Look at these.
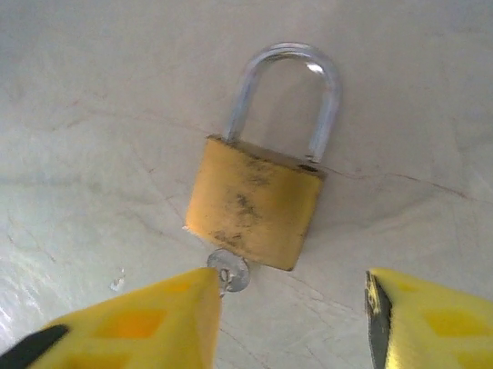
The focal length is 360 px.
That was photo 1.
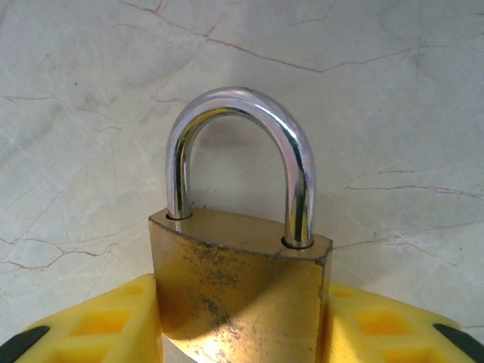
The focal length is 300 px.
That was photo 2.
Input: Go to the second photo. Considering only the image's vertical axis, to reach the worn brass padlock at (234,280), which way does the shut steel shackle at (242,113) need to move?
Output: down
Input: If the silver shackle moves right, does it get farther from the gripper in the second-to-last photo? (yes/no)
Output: yes
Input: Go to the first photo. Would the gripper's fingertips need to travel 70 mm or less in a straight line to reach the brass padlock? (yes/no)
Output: yes
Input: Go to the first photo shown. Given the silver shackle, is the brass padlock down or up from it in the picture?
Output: down
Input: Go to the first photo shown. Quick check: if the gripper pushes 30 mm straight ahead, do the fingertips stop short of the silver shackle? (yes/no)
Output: yes
